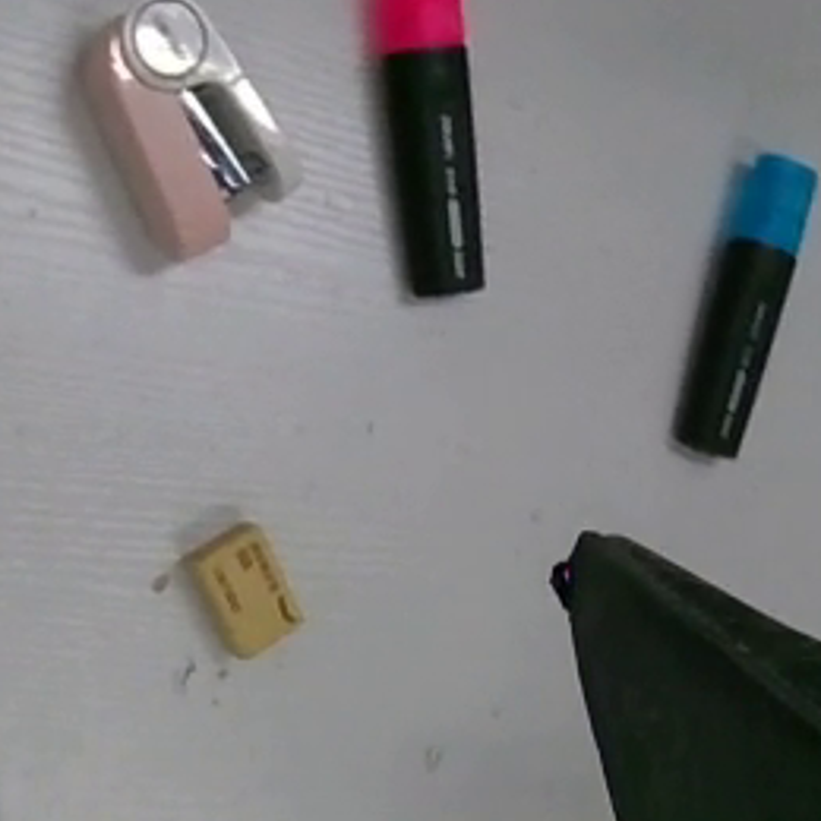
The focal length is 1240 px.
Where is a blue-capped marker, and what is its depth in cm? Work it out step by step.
Position in the image: (775, 203)
Opposite edges: (702, 453), (786, 159)
Span in pixels = √((786 - 702)² + (453 - 159)²) = 306 px
Actual span ≈ 10.6 cm
Distance = focal length × actual span / span in pixels = 1240 × 10.6 / 306 = 43.0 cm
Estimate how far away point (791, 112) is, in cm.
44.4
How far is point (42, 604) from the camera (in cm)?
33.2
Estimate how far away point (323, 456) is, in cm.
36.7
